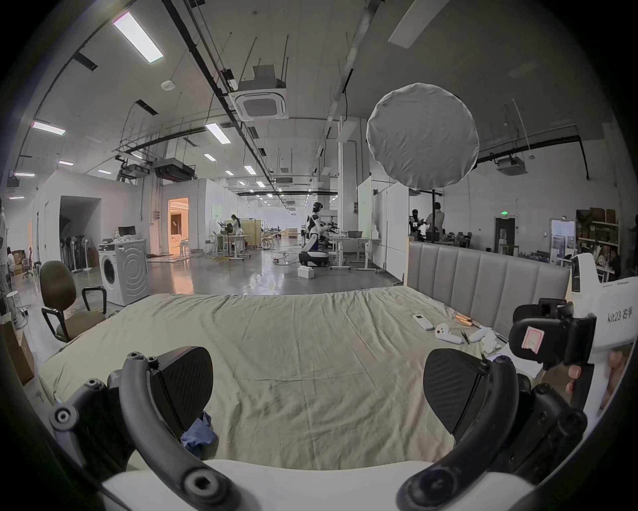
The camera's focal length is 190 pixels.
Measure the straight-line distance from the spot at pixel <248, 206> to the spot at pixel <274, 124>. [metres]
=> 3.48 m
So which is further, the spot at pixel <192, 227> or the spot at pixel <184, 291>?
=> the spot at pixel <192, 227>
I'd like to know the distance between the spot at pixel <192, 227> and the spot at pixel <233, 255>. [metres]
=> 2.32 m
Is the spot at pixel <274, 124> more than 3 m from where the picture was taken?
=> yes
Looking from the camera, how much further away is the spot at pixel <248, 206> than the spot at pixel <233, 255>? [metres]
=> 1.58 m
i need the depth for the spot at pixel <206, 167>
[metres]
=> 6.42 m
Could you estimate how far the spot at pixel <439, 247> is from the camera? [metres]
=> 1.00 m
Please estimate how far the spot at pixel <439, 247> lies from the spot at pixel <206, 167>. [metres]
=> 8.47 m
